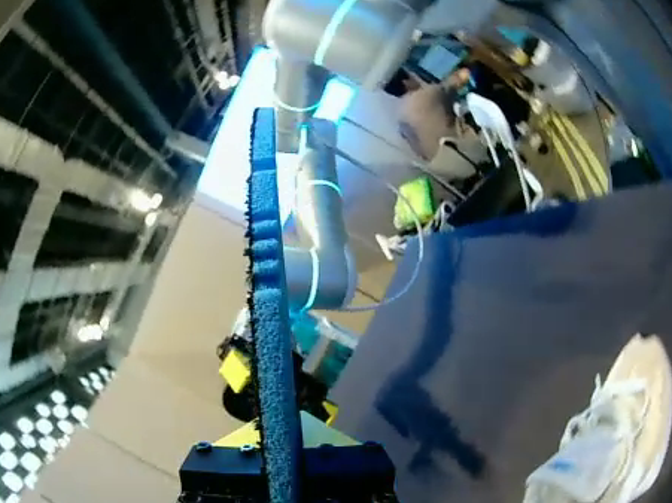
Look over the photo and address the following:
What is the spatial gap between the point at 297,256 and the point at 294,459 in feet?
1.545

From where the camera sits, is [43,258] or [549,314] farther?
[43,258]

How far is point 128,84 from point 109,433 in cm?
472.6

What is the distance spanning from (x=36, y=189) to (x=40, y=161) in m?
0.416

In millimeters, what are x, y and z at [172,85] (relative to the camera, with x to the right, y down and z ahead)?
(-2724, -3083, 4498)

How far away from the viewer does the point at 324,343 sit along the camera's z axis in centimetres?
172.2

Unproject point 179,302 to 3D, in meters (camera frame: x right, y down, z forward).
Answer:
(-1.232, 0.389, 2.250)

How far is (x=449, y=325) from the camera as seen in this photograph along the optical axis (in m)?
0.636

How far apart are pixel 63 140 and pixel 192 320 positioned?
340.2 cm

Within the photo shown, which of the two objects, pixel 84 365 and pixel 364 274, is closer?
pixel 364 274

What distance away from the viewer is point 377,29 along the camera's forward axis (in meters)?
0.312

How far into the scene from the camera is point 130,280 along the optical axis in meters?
5.863

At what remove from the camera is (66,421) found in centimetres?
367.5

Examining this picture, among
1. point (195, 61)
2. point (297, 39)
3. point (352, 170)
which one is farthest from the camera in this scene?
point (195, 61)

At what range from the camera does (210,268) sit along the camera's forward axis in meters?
2.258

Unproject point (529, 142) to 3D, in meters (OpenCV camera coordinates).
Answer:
(1.392, -0.810, 1.840)

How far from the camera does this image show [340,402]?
2.883 feet

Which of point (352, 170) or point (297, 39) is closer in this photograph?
point (297, 39)

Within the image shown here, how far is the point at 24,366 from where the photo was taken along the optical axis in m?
3.296

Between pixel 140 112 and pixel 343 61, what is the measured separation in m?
5.377

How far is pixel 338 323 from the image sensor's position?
2377mm

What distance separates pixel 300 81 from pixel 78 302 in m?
6.463

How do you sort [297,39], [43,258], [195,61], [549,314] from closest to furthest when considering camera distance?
[297,39], [549,314], [43,258], [195,61]
